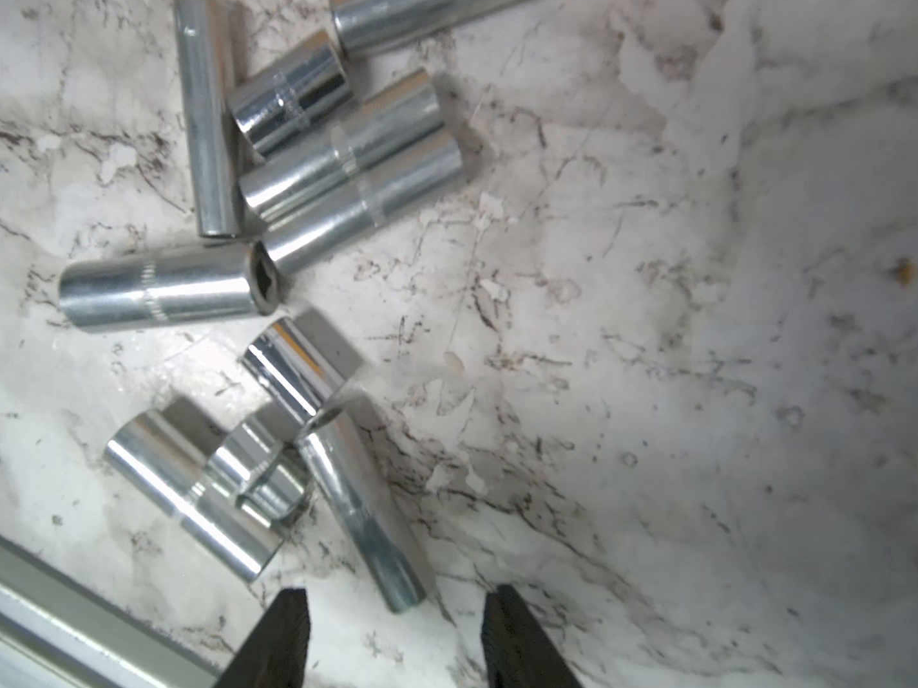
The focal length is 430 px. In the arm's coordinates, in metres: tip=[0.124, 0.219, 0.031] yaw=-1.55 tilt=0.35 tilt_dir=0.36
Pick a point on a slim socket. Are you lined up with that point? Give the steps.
Slim socket: pixel (361, 510)
Spot straight below the gripper: (407, 581)
Error right in the picture ≈ -0.012 m
Error up in the picture ≈ 0.017 m
Picture right, in the arm's axes = (cos(yaw), sin(yaw)) = (cos(-1.55), sin(-1.55)) = (0.021, -1.000)
Picture up, in the arm's axes = (-sin(yaw), cos(yaw)) = (1.000, 0.021)
Move = error right · picture right + error up · picture up = -0.012 · (0.021, -1.000) + 0.017 · (1.000, 0.021) = (0.017, 0.012) m
Goal = tip + move = (0.124, 0.219) + (0.017, 0.012) = (0.141, 0.231) m
Length of the move = √(0.017² + 0.012²) = 0.021 m
Lined up (within 0.02 m)? 0.021 ≥ 0.02, so no
